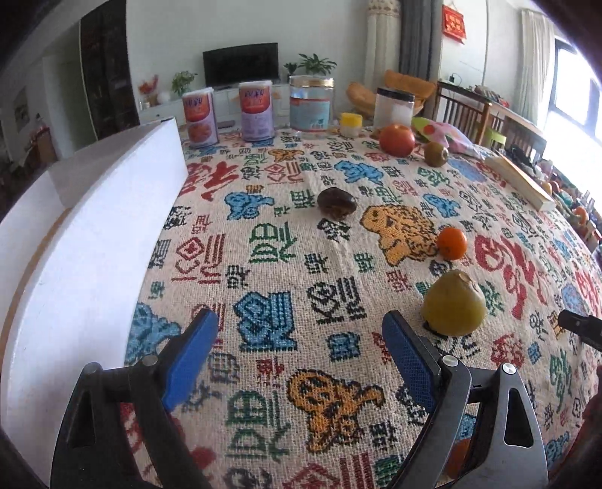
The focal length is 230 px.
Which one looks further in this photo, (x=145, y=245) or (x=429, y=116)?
(x=429, y=116)

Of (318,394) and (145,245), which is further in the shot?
(145,245)

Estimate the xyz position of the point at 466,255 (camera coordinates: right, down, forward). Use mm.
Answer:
(187, 7, 209)

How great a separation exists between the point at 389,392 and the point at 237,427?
10.0 centimetres

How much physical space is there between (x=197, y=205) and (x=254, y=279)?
0.143 metres

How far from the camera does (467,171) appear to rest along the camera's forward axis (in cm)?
36.8

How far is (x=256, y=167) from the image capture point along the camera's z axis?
33.4 cm

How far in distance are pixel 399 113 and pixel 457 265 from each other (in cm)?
35.6

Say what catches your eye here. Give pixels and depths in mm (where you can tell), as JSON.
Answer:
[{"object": "patterned woven tablecloth", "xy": [285, 270], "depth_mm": 199}, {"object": "dark brown fruit", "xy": [336, 203], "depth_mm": 230}, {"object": "glass jar", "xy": [311, 107]}, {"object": "white foam box", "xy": [74, 241]}, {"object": "plastic jar", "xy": [393, 107], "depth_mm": 383}, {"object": "yellow-green pear", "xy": [453, 303], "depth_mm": 127}]

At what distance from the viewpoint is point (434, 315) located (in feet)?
0.458

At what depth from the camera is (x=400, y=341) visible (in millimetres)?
89

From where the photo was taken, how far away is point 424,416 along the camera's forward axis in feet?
0.352

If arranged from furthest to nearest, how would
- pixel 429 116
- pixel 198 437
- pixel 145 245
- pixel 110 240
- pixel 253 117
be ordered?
pixel 429 116 → pixel 253 117 → pixel 145 245 → pixel 110 240 → pixel 198 437

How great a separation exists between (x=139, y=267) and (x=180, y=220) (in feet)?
0.271

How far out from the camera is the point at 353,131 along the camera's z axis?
1.420 feet

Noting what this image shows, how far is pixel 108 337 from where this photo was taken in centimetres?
11.9

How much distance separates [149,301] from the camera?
17.1 cm

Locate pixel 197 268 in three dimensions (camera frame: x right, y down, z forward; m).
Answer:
(-0.092, 0.018, 0.199)
